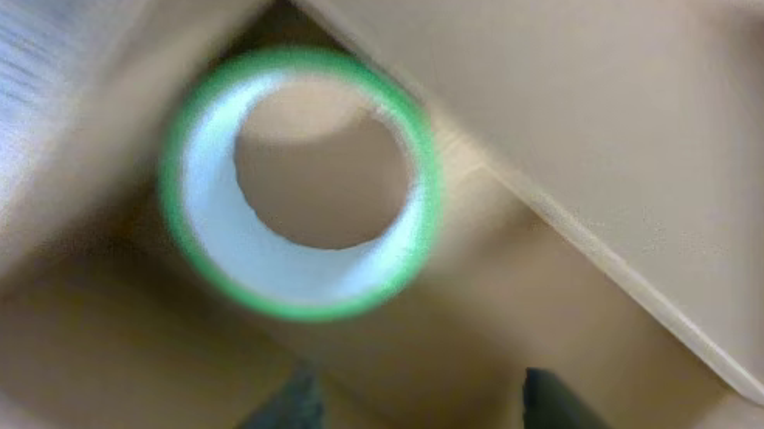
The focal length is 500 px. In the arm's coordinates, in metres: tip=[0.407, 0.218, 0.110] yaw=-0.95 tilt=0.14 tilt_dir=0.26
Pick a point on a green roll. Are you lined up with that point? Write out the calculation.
Green roll: pixel (302, 180)
Where the gripper would land: (413, 208)
Gap right in the image ≈ -0.045 m
Gap up in the image ≈ 0.013 m
Image right, in the arm's axes = (cos(yaw), sin(yaw)) = (cos(-0.95), sin(-0.95)) = (0.582, -0.813)
Image up, in the arm's axes = (-sin(yaw), cos(yaw)) = (0.813, 0.582)
Move = gap right · image right + gap up · image up = -0.045 · (0.582, -0.813) + 0.013 · (0.813, 0.582) = (-0.016, 0.044) m
Goal = tip + move = (0.407, 0.218) + (-0.016, 0.044) = (0.391, 0.262) m
Distance to move = √((-0.016)² + 0.044²) = 0.047 m
Lined up (within 0.02 m)? 0.047 ≥ 0.02, so no
